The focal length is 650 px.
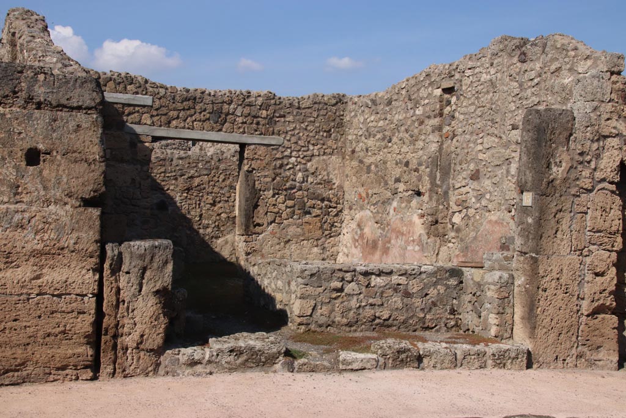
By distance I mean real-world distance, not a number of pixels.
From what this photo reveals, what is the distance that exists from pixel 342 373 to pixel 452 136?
4.45 meters

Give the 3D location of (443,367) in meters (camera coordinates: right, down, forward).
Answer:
(1.29, 1.57, 6.45)

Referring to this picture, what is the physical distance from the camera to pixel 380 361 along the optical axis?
247 inches

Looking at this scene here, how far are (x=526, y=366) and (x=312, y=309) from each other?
2291 mm

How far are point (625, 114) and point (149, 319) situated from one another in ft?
17.5

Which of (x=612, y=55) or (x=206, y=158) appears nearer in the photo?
(x=612, y=55)

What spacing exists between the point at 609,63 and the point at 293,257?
672 cm

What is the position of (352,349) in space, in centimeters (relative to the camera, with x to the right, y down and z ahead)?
(40, 141, 653)

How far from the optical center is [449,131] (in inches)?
370

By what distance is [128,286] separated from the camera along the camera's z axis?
565 centimetres

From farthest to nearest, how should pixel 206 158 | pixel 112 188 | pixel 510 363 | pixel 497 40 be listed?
pixel 206 158, pixel 112 188, pixel 497 40, pixel 510 363

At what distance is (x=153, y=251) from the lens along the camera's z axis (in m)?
5.68

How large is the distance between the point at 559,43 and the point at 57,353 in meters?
6.06

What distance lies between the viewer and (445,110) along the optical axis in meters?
9.52

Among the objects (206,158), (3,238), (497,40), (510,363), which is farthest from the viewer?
(206,158)

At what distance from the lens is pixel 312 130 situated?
12125 mm

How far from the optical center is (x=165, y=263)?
573 centimetres

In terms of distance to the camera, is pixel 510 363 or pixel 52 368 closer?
pixel 52 368

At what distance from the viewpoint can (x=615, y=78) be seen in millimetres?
6891

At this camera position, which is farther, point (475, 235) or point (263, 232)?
point (263, 232)

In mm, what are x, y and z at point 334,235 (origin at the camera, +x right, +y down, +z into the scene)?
(399, 498, 12344)

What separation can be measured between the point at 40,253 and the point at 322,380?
2.67 metres

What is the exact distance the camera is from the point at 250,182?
38.2 feet
